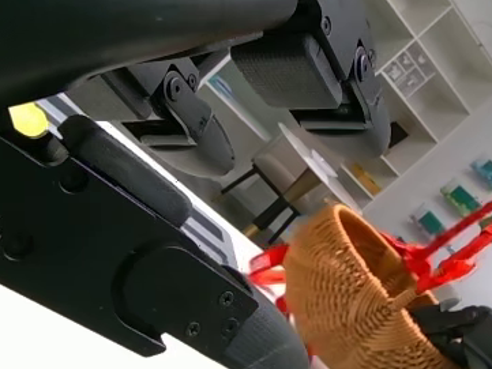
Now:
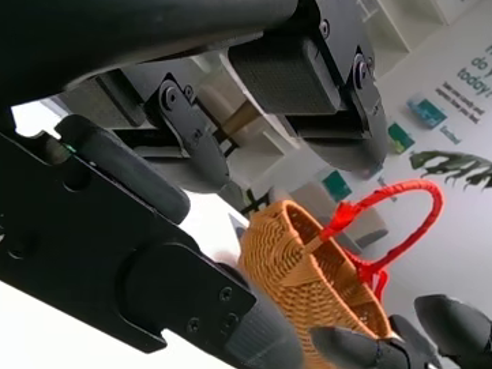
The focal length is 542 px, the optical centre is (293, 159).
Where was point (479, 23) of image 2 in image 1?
out of view
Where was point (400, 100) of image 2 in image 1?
[462, 162]
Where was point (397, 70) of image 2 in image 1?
[457, 131]
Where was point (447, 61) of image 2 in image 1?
out of view
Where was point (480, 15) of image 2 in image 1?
out of view
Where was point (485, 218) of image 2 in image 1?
out of view
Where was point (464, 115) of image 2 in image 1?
out of view
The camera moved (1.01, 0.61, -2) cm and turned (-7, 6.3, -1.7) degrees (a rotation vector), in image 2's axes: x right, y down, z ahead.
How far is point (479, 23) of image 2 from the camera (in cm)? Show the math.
In image 1: out of view, so can't triangulate
Depth by eye: about 404.4 cm
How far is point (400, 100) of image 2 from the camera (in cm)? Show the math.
In image 1: (462, 162)
Lens distortion: small
Corrected for the turn = (462, 162) rotated by (7, -6.3, 1.7) degrees = (400, 100)
Parallax in x = 400 - 400 = 0 px, too small to triangulate
Depth by eye: about 409.6 cm
